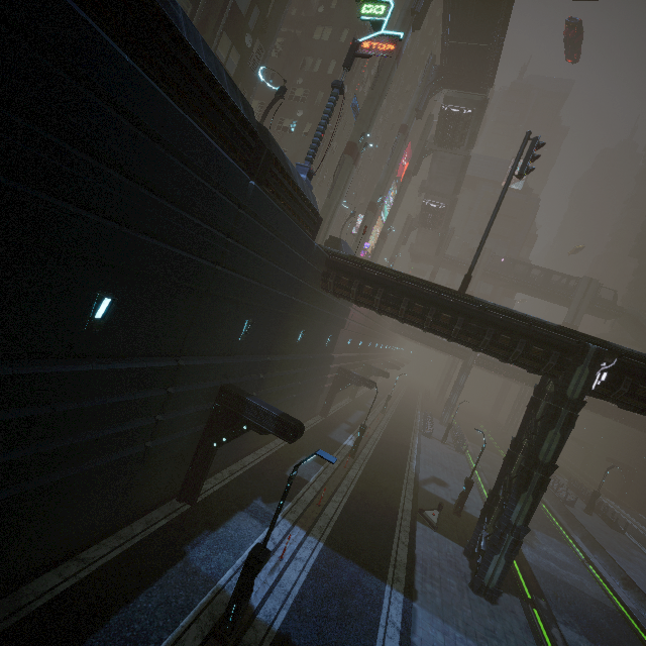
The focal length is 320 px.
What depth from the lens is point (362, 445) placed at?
87.1ft

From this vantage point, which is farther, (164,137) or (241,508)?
(241,508)

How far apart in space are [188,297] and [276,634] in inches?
394

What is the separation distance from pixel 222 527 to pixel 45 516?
6.07 metres

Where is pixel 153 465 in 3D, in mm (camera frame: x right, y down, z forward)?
(-5778, 4881, 11039)

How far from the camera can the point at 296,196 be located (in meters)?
13.1

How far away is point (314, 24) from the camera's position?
1186 inches

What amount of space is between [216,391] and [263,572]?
6415 millimetres

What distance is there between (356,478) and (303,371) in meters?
7.54

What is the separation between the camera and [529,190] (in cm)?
7100

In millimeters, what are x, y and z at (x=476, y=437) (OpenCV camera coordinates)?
(26196, 19497, 54969)

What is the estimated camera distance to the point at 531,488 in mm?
14125

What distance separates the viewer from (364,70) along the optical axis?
35000 mm

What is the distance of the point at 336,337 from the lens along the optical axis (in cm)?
2595

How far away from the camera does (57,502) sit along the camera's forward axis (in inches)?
319

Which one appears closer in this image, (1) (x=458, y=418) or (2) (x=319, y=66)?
(2) (x=319, y=66)

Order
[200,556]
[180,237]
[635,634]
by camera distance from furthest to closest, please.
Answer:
[635,634], [200,556], [180,237]

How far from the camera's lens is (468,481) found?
20828mm

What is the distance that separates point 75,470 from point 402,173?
218 feet

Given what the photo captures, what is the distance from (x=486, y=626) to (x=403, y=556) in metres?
3.66

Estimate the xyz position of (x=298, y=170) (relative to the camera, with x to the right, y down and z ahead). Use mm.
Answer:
(-1141, -7053, 14898)

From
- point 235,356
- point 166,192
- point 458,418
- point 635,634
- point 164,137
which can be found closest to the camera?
point 164,137

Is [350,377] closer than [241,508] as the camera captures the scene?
No
